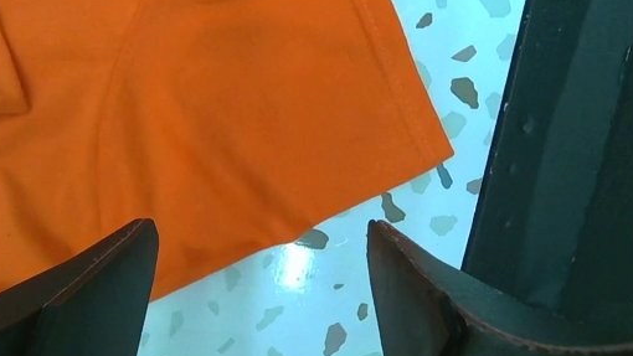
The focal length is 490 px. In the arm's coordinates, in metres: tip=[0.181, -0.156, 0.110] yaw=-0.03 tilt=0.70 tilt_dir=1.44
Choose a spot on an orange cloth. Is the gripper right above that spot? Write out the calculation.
Orange cloth: at (121, 45)
Going straight down, the gripper lands at: (251, 168)
Error right in the picture ≈ -0.062 m
Error up in the picture ≈ 0.060 m
Picture right, in the arm's axes = (cos(yaw), sin(yaw)) = (cos(-0.03), sin(-0.03)) = (1.000, -0.030)
Picture up, in the arm's axes = (-sin(yaw), cos(yaw)) = (0.030, 1.000)
Move = error right × picture right + error up × picture up = -0.062 × (1.000, -0.030) + 0.060 × (0.030, 1.000) = (-0.060, 0.062) m
Goal = tip + move = (0.181, -0.156) + (-0.060, 0.062) = (0.121, -0.094) m
Distance to move = √((-0.060)² + 0.062²) = 0.086 m
Lined up (within 0.02 m)? 0.086 ≥ 0.02, so no
